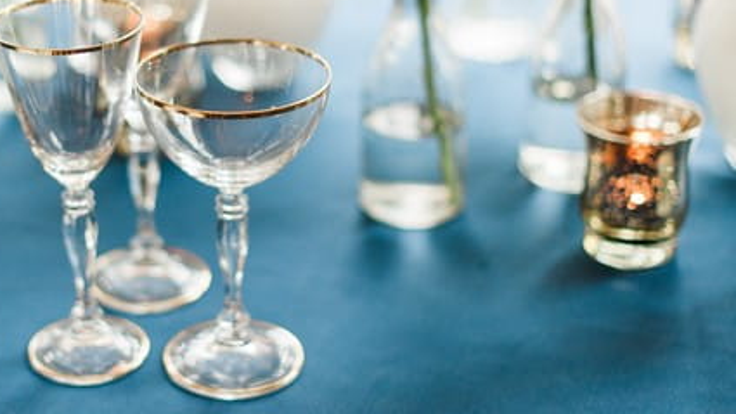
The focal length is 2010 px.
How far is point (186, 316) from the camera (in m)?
1.002
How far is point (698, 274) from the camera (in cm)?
102.5
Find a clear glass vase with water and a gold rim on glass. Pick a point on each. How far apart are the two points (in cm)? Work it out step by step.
Clear glass vase with water: pixel (411, 115), depth ≈ 107.9 cm
Gold rim on glass: pixel (245, 111), depth ≈ 87.9 cm
Difference in the image plane ≈ 9.2 cm
Depth difference = 107.9 − 87.9 = 20.0 cm
Distance = √(difference in the image plane² + depth difference²) = √(9.2² + 20.0²) = 22.0 cm
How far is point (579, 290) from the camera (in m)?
1.016
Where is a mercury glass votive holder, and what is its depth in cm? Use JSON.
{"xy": [636, 175], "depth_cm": 101.3}
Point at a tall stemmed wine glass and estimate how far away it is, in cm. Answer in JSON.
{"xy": [71, 151], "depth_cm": 92.9}
